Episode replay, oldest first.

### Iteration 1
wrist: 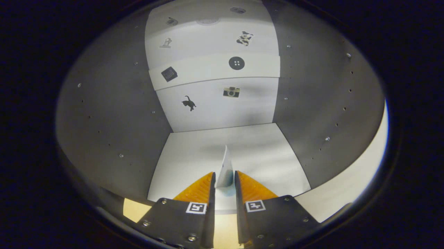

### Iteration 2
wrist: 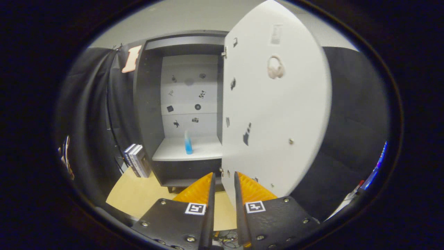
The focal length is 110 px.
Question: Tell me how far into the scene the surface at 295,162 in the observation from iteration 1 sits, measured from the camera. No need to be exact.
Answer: The surface at 295,162 in the observation from iteration 1 sits 211 mm from the camera.

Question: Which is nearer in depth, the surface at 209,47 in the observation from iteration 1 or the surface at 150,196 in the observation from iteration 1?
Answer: Looking at the surface at 209,47 in the observation from iteration 1 and the surface at 150,196 in the observation from iteration 1, what sits nearer the lens is the surface at 150,196 in the observation from iteration 1.

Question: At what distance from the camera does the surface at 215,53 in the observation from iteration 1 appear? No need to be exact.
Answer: Judging by eye, the surface at 215,53 in the observation from iteration 1 is 223 mm from the camera.

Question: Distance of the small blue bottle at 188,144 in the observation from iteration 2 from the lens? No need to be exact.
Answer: The small blue bottle at 188,144 in the observation from iteration 2 lies at roughly 517 mm from the camera.

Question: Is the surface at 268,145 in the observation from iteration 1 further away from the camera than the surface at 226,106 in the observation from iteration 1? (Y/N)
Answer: N.

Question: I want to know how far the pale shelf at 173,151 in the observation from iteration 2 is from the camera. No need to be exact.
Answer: The pale shelf at 173,151 in the observation from iteration 2 sits 502 mm from the camera.

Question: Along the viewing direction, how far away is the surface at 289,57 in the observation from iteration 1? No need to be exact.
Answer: The surface at 289,57 in the observation from iteration 1 has a depth from the camera of 183 mm.

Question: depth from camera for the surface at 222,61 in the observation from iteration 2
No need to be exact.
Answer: The camera sees the surface at 222,61 in the observation from iteration 2 at a depth of 536 mm.

